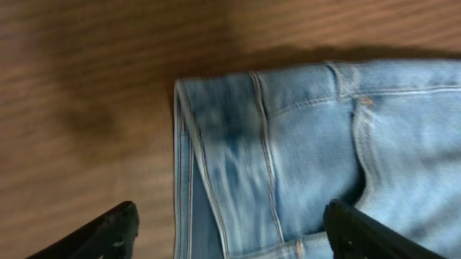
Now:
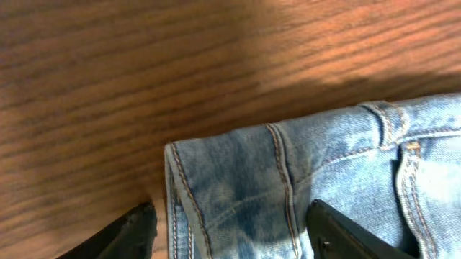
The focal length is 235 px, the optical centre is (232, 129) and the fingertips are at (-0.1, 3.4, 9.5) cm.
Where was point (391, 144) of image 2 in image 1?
[347, 97]
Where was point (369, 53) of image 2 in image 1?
[335, 28]
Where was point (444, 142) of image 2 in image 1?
[393, 100]
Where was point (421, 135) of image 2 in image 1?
[374, 93]
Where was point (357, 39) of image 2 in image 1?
[325, 16]
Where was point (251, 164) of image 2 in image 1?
[236, 101]
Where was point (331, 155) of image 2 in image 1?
[299, 101]
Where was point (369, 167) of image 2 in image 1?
[330, 114]
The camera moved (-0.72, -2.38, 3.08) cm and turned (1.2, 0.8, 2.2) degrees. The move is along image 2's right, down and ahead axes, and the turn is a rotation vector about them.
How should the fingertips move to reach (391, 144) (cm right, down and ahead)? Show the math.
Match in image 1: (347, 97)
Lens distortion: small
Without the rotation = (347, 97) rotated by (-1.2, -0.8, -2.2) degrees = (341, 98)
Disparity in x = 341 - 391 = -50 px
Pixels from centre = 341 - 232 = 109 px
Depth = (focal length · move right - pixels from centre · move ahead) / disparity = (235 · (-0.72) - 109 · 3.08) / (-50) = (-169.2 - 335.72) / (-50) = -504.92 / (-50) = 10.1 cm
Right of the camera = (x - centre x) · depth / focal length = (391 - 232) · 10.1 / 235 = 6.8 cm
Down from the camera = (y - centre y) · depth / focal length = (144 - 129) · 10.1 / 235 = 0.6 cm
Offset = (right, down, depth) - fingertips = (6.8, 0.6, 10.1) - (-0.1, 3.4, 9.5) = (6.9, -2.8, 0.6) cm
Would the fingertips close on that exact spot? no
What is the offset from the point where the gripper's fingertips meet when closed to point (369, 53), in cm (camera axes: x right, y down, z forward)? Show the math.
Match in image 1: (335, 28)
Lens distortion: small
Without the rotation = (335, 28) rotated by (-1.2, -0.8, -2.2) degrees = (326, 31)
Disparity in x = 326 - 369 = -43 px
Pixels from centre = 326 - 232 = 94 px
Depth = (focal length · move right - pixels from centre · move ahead) / disparity = (235 · (-0.72) - 94 · 3.08) / (-43) = (-169.2 - 289.52) / (-43) = -458.72 / (-43) = 10.7 cm
Right of the camera = (x - centre x) · depth / focal length = (369 - 232) · 10.7 / 235 = 6.2 cm
Down from the camera = (y - centre y) · depth / focal length = (53 - 129) · 10.7 / 235 = -3.5 cm
Offset = (right, down, depth) - fingertips = (6.2, -3.5, 10.7) - (-0.1, 3.4, 9.5) = (6.3, -6.9, 1.2) cm
Would the fingertips close on that exact spot? no
